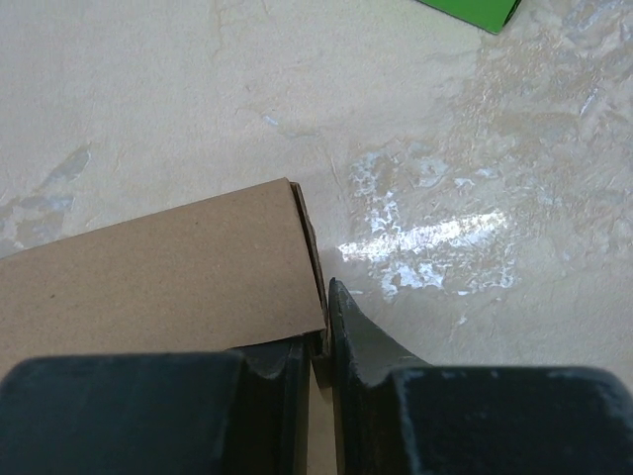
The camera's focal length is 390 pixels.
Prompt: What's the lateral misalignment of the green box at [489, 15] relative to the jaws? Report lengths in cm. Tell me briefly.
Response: About 8.3 centimeters right.

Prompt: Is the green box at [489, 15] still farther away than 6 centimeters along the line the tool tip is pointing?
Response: Yes

